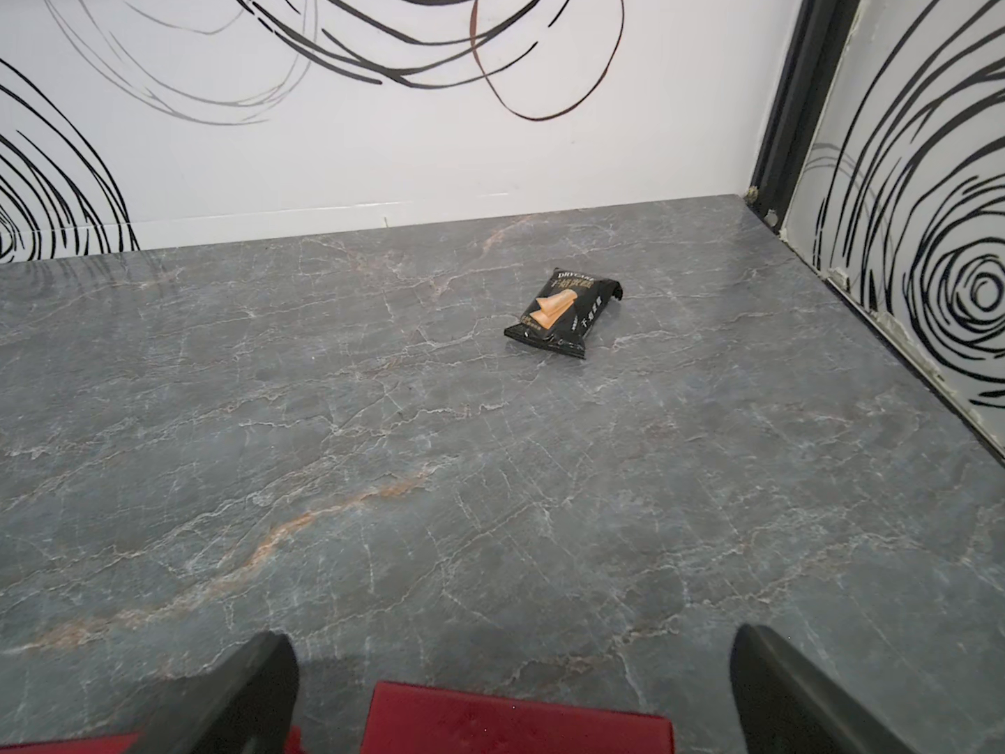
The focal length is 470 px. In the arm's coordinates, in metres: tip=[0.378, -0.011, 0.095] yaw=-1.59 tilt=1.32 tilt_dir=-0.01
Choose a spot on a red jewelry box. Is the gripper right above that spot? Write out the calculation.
Red jewelry box: at (519, 742)
Spot straight below the gripper: (524, 728)
Error right in the picture ~ -0.002 m
Error up in the picture ~ -0.003 m
Picture right, in the arm's axes = (cos(yaw), sin(yaw)) = (cos(-1.59), sin(-1.59)) = (-0.019, -1.000)
Picture up, in the arm's axes = (-sin(yaw), cos(yaw)) = (1.000, -0.019)
Move = error right * picture right + error up * picture up = -0.002 * (-0.019, -1.000) + (-0.003) * (1.000, -0.019) = (-0.003, 0.002) m
Target = tip + move = (0.378, -0.011) + (-0.003, 0.002) = (0.375, -0.009) m
Length of the move = sqrt((-0.003)**2 + 0.002**2) = 0.004 m
Lined up (within 0.02 m)? 0.004 < 0.02, so yes
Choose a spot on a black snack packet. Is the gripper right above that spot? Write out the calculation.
Black snack packet: at (562, 312)
Spot straight below the gripper: (524, 728)
Error right in the picture ~ 0.025 m
Error up in the picture ~ 0.206 m
Picture right, in the arm's axes = (cos(yaw), sin(yaw)) = (cos(-1.59), sin(-1.59)) = (-0.019, -1.000)
Picture up, in the arm's axes = (-sin(yaw), cos(yaw)) = (1.000, -0.019)
Move = error right * picture right + error up * picture up = 0.025 * (-0.019, -1.000) + 0.206 * (1.000, -0.019) = (0.206, -0.029) m
Target = tip + move = (0.378, -0.011) + (0.206, -0.029) = (0.584, -0.040) m
Length of the move = sqrt(0.206**2 + (-0.029)**2) = 0.208 m
Lined up (within 0.02 m)? 0.208 >= 0.02, so no
